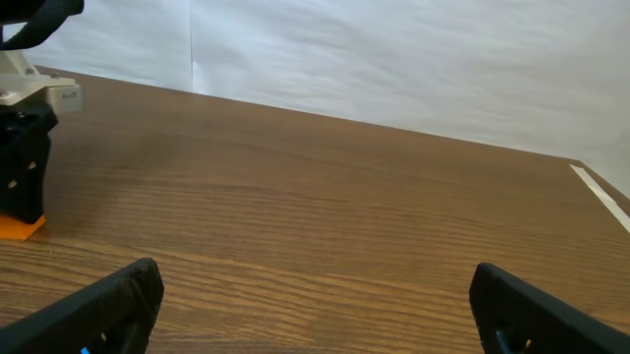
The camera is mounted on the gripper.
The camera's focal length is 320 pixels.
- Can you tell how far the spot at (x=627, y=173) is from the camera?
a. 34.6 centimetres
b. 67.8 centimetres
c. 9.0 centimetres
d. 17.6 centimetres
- b. 67.8 centimetres
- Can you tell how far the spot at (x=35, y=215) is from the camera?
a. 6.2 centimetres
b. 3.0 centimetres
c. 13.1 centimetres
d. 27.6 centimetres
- d. 27.6 centimetres
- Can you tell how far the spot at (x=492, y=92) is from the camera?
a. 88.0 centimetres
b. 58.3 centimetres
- b. 58.3 centimetres
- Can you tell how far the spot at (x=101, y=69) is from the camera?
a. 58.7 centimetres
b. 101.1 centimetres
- a. 58.7 centimetres
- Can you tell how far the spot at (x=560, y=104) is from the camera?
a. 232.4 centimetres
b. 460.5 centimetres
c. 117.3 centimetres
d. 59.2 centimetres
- d. 59.2 centimetres
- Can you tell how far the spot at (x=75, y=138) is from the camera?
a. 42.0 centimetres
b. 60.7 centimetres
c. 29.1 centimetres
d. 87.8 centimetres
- a. 42.0 centimetres
